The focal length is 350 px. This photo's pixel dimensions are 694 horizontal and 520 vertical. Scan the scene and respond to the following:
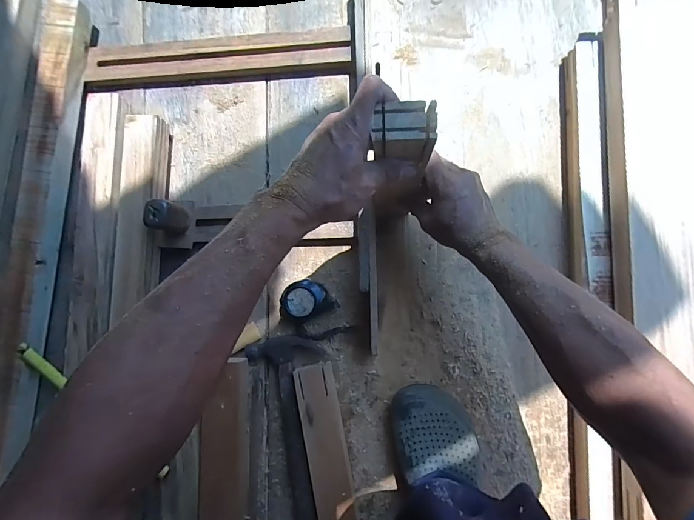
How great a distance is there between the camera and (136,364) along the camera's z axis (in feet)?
0.66

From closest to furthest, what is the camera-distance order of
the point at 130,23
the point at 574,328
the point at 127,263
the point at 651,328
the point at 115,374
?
1. the point at 115,374
2. the point at 574,328
3. the point at 651,328
4. the point at 127,263
5. the point at 130,23

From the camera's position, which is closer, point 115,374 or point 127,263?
point 115,374

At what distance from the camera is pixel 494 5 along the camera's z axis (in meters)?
0.54

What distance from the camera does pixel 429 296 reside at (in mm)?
510

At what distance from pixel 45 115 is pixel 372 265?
0.56 metres

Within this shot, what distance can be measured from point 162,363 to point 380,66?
1.737 feet

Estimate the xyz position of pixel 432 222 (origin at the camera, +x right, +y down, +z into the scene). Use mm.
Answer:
(98, -43, 393)

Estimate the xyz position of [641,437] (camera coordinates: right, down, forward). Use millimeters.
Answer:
(221, 133, 259)

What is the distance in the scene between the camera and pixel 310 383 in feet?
1.60

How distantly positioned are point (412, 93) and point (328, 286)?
1.076ft

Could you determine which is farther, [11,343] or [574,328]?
[11,343]

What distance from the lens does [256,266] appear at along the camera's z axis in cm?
24.9

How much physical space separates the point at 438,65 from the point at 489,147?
0.15 meters

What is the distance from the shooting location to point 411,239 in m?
0.52

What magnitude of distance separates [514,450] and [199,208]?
0.58m

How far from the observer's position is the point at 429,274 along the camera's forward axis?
1.683 feet

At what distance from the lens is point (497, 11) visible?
1.778 ft

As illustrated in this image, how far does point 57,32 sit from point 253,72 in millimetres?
313

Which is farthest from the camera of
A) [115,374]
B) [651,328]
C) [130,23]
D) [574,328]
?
[130,23]

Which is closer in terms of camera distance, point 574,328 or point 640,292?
point 574,328

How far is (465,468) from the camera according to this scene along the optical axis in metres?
0.44

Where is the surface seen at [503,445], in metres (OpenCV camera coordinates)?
(0.219, 0.261, 0.484)
